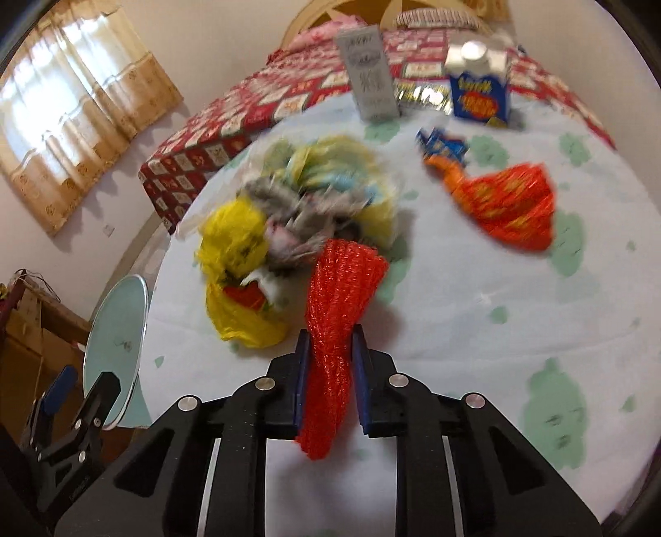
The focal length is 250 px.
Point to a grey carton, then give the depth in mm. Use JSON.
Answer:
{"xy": [370, 74], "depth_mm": 237}

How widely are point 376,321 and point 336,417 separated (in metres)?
0.065

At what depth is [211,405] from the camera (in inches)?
2.76

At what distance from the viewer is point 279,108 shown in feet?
1.586

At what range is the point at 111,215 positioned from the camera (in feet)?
4.448

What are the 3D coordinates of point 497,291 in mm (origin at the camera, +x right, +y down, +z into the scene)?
(102, 12, 129)

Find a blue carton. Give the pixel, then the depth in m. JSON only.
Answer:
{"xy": [480, 88], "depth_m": 0.189}

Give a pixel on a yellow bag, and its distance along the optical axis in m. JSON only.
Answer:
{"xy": [235, 264], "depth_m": 0.103}

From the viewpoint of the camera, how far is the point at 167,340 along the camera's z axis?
0.603 feet

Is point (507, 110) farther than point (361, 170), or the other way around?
point (507, 110)

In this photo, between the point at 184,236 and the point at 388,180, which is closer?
the point at 388,180

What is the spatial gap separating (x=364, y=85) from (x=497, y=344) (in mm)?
306

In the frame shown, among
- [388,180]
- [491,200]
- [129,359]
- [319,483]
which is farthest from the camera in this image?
[129,359]

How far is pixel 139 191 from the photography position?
60.54 inches

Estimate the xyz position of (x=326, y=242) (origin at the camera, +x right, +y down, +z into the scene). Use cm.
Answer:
(0.0, -1.5, 13.6)

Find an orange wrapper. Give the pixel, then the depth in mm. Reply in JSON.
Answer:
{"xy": [507, 206], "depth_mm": 130}

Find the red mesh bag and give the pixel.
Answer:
(338, 298)

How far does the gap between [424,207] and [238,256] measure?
5.71 inches

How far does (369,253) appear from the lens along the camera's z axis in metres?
0.127

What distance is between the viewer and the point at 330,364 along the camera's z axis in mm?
106

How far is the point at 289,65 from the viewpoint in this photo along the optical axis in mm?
1026

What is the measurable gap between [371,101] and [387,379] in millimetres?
318
